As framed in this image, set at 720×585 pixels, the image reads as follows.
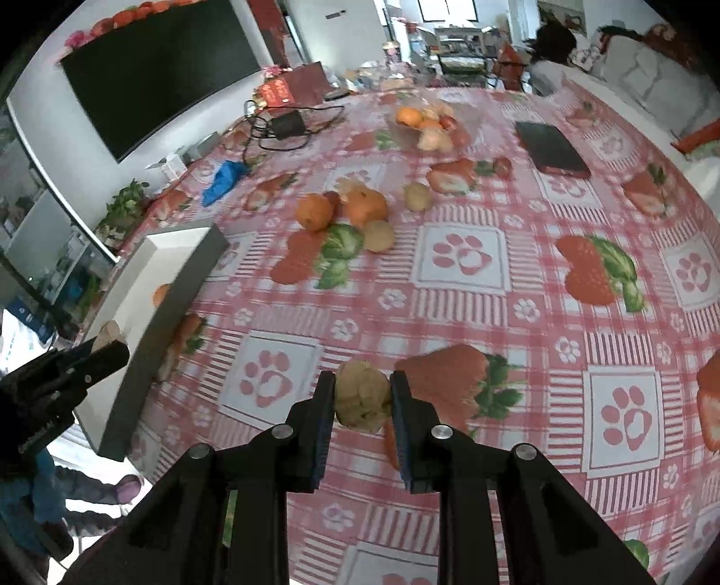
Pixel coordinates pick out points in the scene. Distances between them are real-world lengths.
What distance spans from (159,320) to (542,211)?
1.264 feet

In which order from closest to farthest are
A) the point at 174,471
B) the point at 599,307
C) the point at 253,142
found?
the point at 174,471
the point at 599,307
the point at 253,142

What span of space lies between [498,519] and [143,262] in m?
0.535

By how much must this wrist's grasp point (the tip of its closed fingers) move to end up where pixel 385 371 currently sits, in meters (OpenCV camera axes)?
(0.013, 0.003, 0.040)

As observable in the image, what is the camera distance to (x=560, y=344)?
14.7 centimetres

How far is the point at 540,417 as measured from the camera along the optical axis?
0.128 metres

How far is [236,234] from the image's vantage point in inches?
12.18

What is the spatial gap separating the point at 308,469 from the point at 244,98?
10.140ft

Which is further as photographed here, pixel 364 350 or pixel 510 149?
pixel 510 149

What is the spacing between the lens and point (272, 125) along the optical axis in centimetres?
46.1

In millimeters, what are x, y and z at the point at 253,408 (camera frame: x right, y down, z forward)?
(-77, 72, 176)

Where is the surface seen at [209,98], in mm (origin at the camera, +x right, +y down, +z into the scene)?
(-1339, -1825, 1634)

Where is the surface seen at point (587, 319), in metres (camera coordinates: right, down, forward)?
(0.158, 0.008, 0.149)

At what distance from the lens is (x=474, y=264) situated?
197 millimetres

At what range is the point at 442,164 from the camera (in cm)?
28.5

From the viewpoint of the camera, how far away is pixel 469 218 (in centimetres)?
22.5

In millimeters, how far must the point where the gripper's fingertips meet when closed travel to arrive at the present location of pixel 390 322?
67

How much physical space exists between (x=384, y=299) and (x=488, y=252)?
9.1 cm

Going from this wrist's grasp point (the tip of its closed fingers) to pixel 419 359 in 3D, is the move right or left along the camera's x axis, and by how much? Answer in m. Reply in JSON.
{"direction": "right", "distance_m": 0.034}

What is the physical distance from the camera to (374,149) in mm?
345

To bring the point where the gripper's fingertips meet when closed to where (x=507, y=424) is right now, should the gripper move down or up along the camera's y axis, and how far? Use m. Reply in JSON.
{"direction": "down", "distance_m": 0.030}

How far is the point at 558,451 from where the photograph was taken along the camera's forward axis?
113mm

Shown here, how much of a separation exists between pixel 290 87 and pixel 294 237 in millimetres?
2509

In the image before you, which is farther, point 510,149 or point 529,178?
point 510,149

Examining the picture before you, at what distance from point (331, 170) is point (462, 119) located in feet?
0.646

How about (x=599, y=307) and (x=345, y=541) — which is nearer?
(x=345, y=541)

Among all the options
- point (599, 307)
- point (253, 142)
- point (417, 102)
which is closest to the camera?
point (599, 307)
